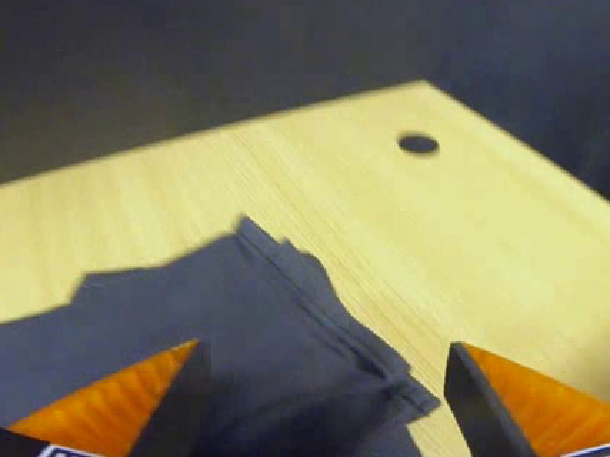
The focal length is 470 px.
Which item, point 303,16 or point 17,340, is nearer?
point 17,340

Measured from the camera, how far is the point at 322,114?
565 millimetres

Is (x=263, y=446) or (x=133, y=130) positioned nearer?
(x=263, y=446)

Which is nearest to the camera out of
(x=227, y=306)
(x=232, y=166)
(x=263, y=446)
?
(x=263, y=446)

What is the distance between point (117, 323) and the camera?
32.1 centimetres

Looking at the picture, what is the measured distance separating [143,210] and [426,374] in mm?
296

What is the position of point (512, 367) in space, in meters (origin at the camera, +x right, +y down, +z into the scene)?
(0.062, 0.051, 0.124)

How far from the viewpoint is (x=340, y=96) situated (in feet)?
1.901

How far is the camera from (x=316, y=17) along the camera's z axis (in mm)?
454

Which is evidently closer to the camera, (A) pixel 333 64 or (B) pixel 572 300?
(B) pixel 572 300

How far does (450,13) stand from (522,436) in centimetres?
61.5

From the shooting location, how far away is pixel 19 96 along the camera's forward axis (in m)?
0.361

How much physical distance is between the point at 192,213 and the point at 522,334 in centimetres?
31.3

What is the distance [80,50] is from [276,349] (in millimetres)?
340

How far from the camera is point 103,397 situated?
0.110 meters

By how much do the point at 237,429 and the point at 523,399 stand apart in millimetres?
201

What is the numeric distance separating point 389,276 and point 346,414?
0.146 m

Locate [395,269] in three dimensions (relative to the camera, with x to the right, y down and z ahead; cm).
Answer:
(7.6, 4.0, 38.2)

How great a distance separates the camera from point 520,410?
10.1cm

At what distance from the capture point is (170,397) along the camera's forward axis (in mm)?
117

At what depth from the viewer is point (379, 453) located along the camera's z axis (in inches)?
9.70

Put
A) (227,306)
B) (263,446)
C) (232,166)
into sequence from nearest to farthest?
(263,446) → (227,306) → (232,166)

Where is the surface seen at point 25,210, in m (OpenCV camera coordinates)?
(-0.279, -0.010, 0.397)
